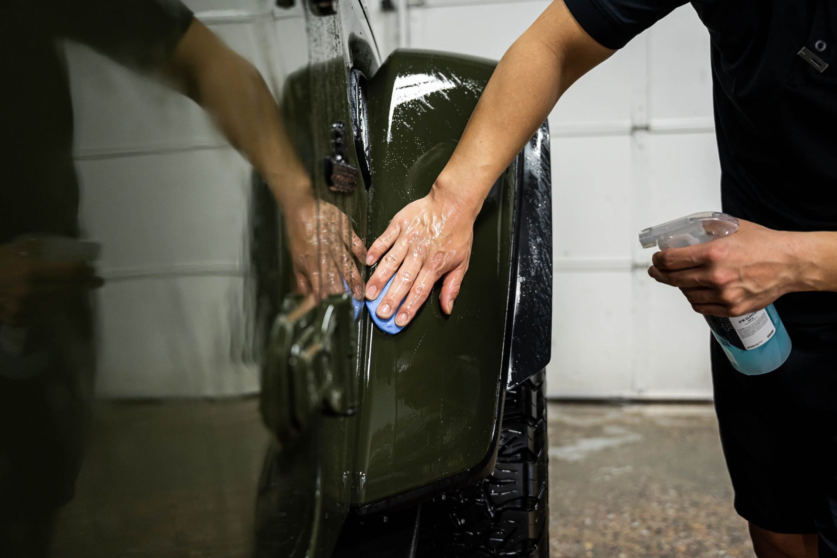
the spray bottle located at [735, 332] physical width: 3 inches
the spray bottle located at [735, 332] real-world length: 9 inches
